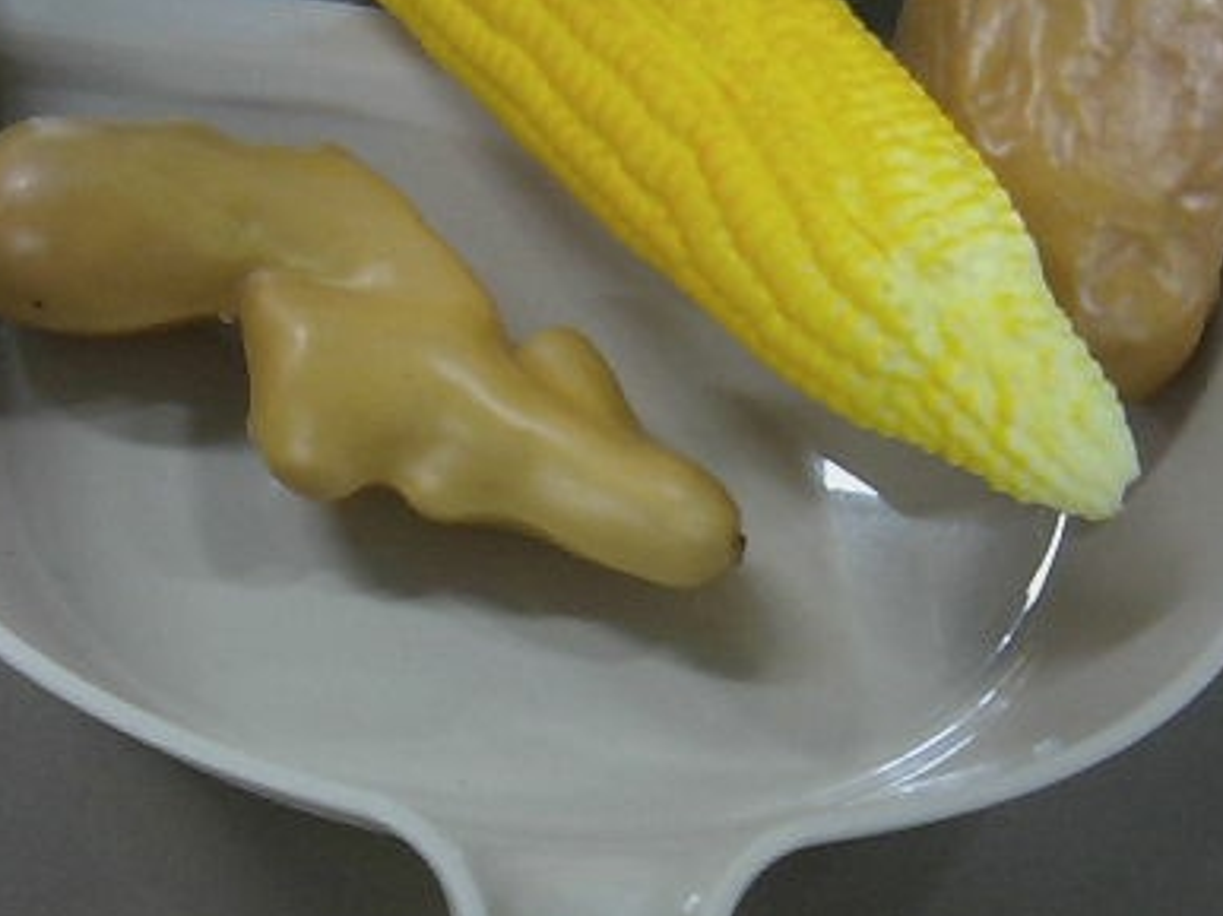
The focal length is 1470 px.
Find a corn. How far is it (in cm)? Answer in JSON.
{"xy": [644, 36], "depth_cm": 21.9}
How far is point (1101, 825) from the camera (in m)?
0.248
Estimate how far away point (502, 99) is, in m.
0.234
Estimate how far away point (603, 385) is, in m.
0.238
